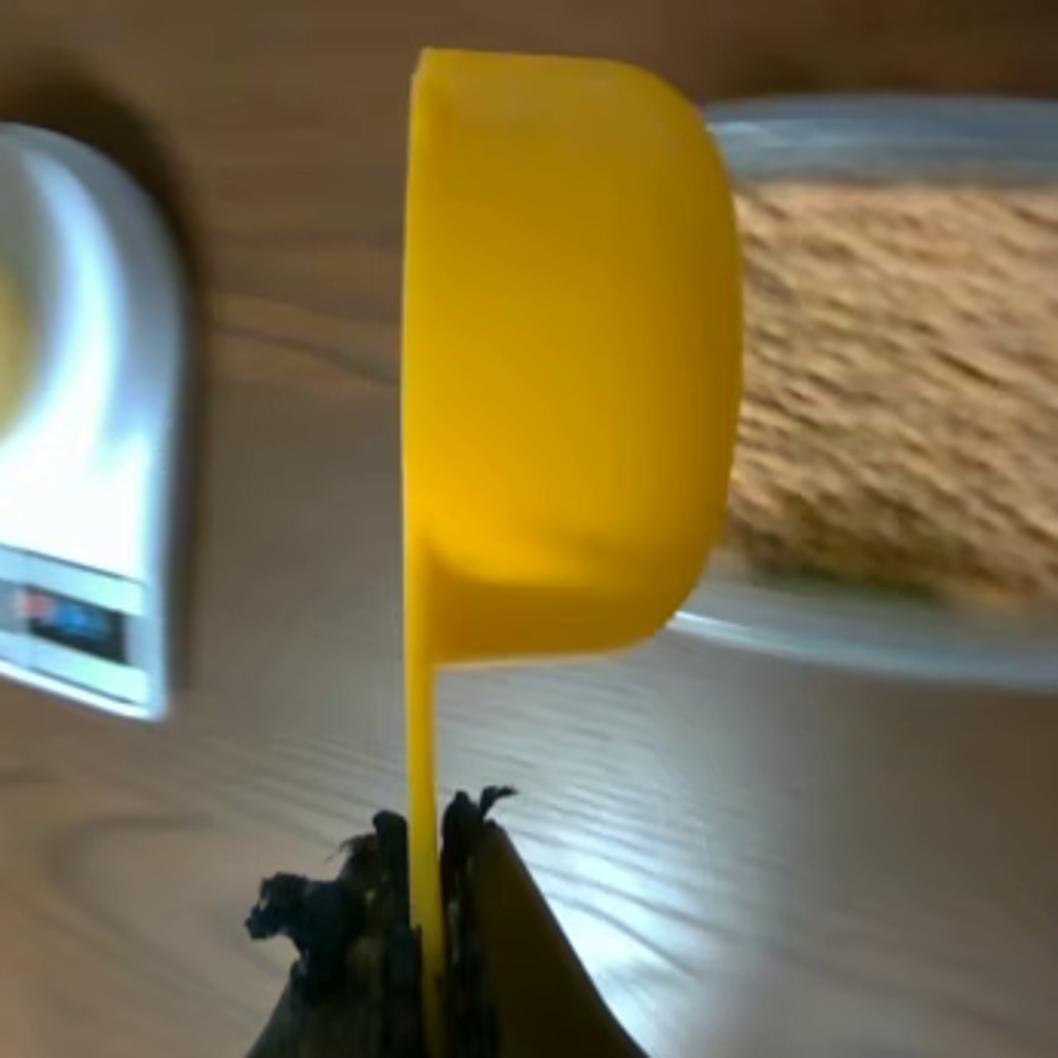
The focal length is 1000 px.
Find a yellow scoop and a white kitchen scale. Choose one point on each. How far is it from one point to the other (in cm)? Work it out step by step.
Yellow scoop: at (570, 249), depth: about 8.4 cm
White kitchen scale: at (25, 561), depth: about 40.5 cm
Gap in the image plane: about 17.0 cm
Depth gap = 40.5 - 8.4 = 32.1 cm
Distance = sqrt(gap in the image plane^2 + depth gap^2) = sqrt(17.0^2 + 32.1^2) = 36.3 cm
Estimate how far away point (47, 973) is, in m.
0.47
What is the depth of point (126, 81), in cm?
37.2
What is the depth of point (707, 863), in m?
0.32
